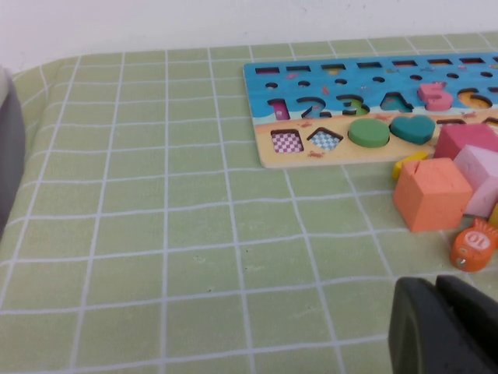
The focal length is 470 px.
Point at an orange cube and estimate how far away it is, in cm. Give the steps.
Pixel: (433, 194)
Edge pixels: (394, 198), (472, 191)
Span in the image = sqrt((472 - 394)**2 + (198 - 191)**2) = 78 px
Actual span ~ 5.2 cm
Depth = focal length * actual span / span in the image = 470 * 5.2 / 78 = 31.3 cm
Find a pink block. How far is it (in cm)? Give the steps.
Pixel: (476, 163)
Edge pixels: (475, 146), (475, 215)
Span in the image = 215 - 146 = 69 px
Actual span ~ 4.7 cm
Depth = focal length * actual span / span in the image = 470 * 4.7 / 69 = 32.0 cm
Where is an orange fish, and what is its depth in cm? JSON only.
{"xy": [475, 245], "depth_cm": 29.8}
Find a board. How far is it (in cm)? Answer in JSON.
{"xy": [305, 103], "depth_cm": 45.0}
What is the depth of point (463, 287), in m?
0.106
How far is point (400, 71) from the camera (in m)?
0.498
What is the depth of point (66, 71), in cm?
50.3
